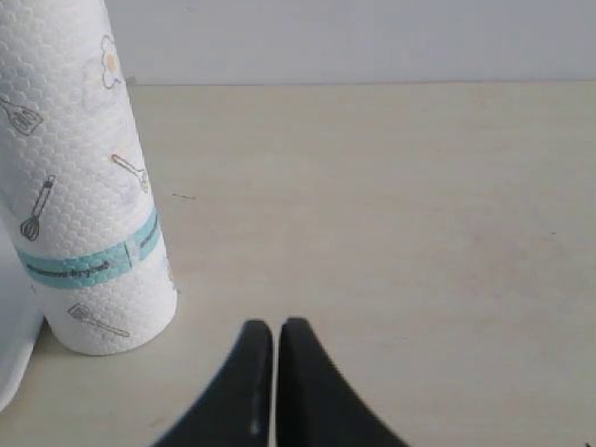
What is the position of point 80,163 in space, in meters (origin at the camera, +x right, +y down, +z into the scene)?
(-0.104, -0.029, 0.268)

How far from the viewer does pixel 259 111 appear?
612 mm

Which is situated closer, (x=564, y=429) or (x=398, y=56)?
(x=564, y=429)

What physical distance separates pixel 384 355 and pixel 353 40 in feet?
1.32

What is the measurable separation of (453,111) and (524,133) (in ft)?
0.25

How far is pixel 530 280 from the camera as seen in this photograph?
391 millimetres

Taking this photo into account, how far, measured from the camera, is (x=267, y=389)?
0.09 metres

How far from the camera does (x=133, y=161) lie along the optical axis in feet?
0.96

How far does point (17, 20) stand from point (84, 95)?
0.04m

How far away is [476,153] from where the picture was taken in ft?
1.74

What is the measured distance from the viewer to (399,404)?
314mm

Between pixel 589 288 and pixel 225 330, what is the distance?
24.1 centimetres

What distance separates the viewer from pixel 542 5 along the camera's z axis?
23.40 inches

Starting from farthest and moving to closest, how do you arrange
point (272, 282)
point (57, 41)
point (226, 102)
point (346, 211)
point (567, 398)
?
point (226, 102) > point (346, 211) > point (272, 282) > point (567, 398) > point (57, 41)

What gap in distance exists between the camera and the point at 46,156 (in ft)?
0.85

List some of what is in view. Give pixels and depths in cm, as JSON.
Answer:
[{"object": "roll", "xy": [59, 151], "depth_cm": 26.0}]

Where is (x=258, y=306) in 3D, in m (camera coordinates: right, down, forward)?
(-0.026, 0.055, 0.375)

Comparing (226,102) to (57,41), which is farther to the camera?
(226,102)
